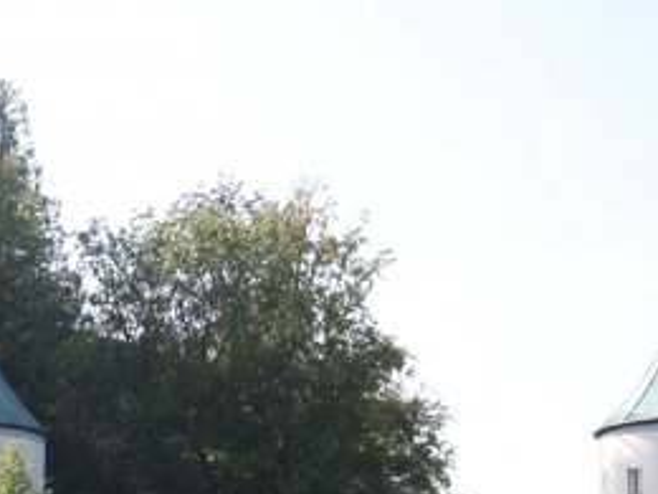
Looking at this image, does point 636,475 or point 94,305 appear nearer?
point 636,475

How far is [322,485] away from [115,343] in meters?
9.71

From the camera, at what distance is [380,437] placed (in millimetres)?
50595

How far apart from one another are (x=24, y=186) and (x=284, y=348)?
13406mm

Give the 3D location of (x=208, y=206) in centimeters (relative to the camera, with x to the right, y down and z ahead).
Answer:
(-400, -134, 5495)

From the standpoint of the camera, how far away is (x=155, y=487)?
5103 centimetres

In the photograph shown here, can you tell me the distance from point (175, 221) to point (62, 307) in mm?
4882

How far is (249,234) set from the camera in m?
51.4

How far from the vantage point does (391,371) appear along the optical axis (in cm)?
5173

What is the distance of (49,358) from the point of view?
52362 mm

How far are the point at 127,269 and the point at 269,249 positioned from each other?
249 inches

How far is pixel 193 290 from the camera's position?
2063 inches

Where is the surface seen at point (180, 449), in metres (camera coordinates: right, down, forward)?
(-4.47, 6.10, 49.59)

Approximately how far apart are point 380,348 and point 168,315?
7.19 meters

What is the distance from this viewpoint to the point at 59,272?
57566mm

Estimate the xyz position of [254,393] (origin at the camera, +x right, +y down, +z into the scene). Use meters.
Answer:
(-2.24, 4.40, 49.40)

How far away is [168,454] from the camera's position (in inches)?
1968

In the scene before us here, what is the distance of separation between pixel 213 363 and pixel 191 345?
2558 millimetres

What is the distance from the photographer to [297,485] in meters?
47.7
